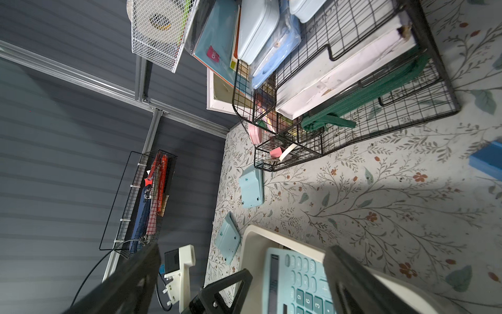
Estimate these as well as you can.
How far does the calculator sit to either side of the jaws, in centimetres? 8.3 right
